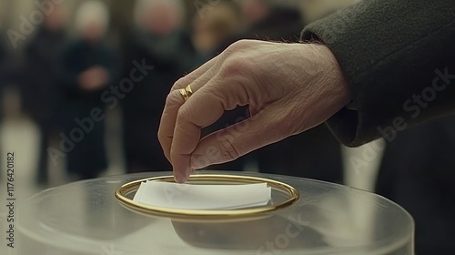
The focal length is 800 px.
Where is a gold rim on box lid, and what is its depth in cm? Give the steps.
Pixel: (203, 181)
Opposite edges: (117, 198), (298, 194)
Size in pixels = √((298 − 117)² + (198 − 194)²) = 181 px
Actual size ≈ 13.8 cm
Depth = focal length × actual size ÷ size in pixels = 800 × 13.8 ÷ 181 = 61.0 cm
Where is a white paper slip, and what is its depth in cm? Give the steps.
Pixel: (202, 196)
Opposite edges: (135, 196), (269, 196)
Size in pixels = 269 − 135 = 134 px
Actual size ≈ 9.8 cm
Depth = focal length × actual size ÷ size in pixels = 800 × 9.8 ÷ 134 = 58.5 cm
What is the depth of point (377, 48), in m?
0.512
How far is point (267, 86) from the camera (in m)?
0.524
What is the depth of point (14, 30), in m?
0.778
